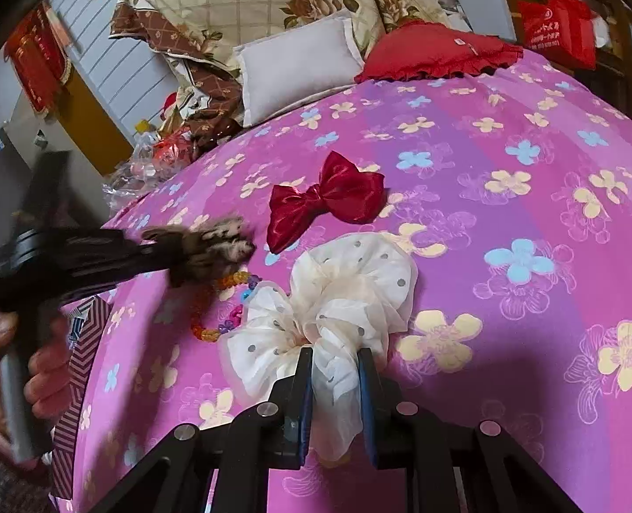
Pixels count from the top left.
the surface at <172, 209> z distance from camera: 0.475 m
the surface at <384, 437> z distance from camera: 0.058 m
the surface at <146, 425> depth: 0.168 m
the surface at <358, 72> depth (from camera): 0.646 m
the surface at <376, 217> camera depth: 0.208 m
range to the surface at <346, 187>: 0.219 m
Euclidean distance the surface at <146, 425> to the surface at <384, 437>: 0.221 m
depth reading for the surface at <221, 410>: 0.152 m
